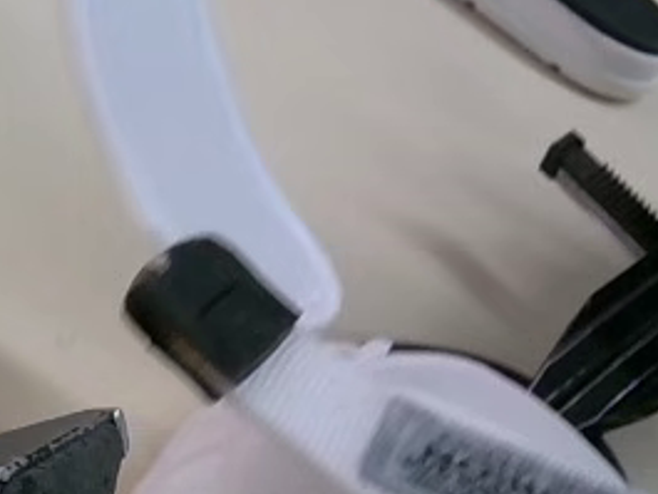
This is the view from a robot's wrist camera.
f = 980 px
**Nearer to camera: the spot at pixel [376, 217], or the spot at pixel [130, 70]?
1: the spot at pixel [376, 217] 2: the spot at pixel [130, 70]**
2

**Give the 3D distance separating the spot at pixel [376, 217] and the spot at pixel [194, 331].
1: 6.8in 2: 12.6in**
1

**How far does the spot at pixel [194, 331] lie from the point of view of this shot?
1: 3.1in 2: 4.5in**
2

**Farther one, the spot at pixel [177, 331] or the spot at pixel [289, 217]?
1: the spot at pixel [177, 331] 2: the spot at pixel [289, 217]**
2

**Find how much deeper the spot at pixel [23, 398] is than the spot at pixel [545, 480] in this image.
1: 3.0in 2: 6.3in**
1

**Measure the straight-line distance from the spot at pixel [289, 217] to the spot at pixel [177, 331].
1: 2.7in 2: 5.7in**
1

